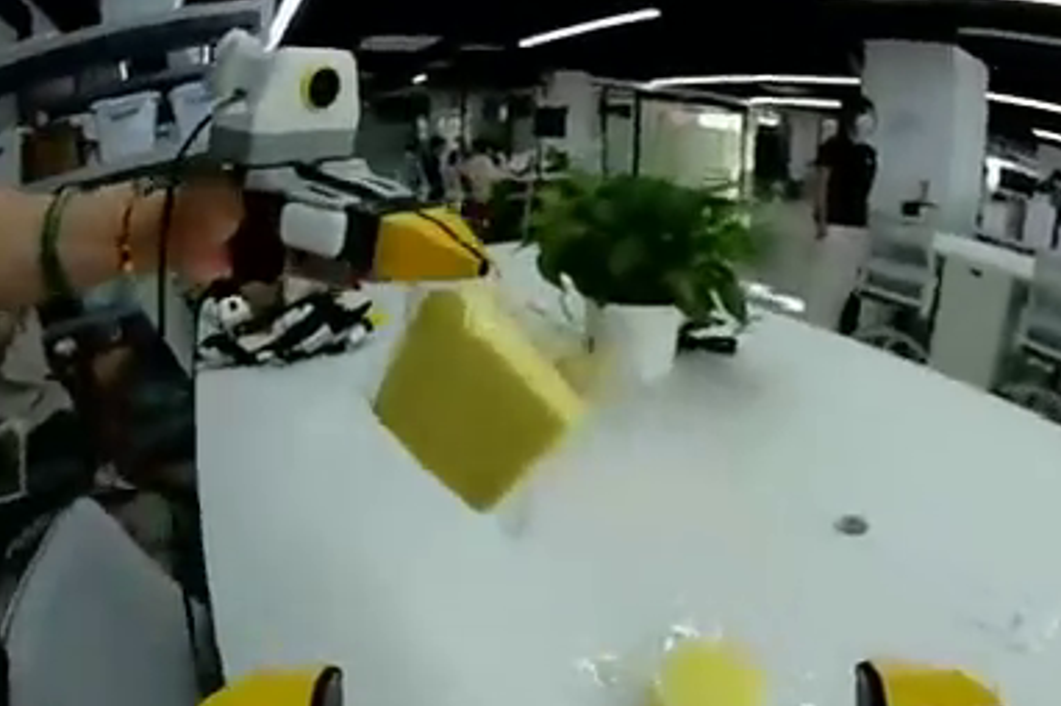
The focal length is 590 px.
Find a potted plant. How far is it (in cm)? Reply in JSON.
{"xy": [654, 245], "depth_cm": 79.6}
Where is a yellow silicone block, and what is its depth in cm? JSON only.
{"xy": [473, 398], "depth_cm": 25.1}
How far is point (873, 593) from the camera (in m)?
0.488
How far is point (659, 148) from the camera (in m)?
5.640
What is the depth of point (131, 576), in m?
0.348
